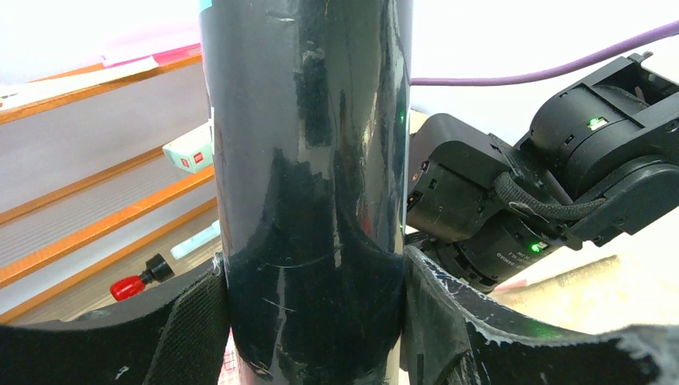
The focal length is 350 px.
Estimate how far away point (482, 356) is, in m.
0.071
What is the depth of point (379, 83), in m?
0.084
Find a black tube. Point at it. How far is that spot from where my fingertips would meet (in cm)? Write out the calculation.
Where the fingertips would meet: pixel (326, 254), depth ≈ 14.8 cm
Black tube: pixel (307, 58), depth ≈ 7.6 cm
Ahead = object depth − fingertip depth = 7.6 − 14.8 = -7.2 cm
Right of the fingertips ≈ 0.0 cm
Down from the fingertips ≈ -5.5 cm
Total distance = √(ahead² + right² + down²) = √((-7.2)² + 0.0² + (-5.5)²) = 9.1 cm
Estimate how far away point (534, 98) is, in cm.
70.4
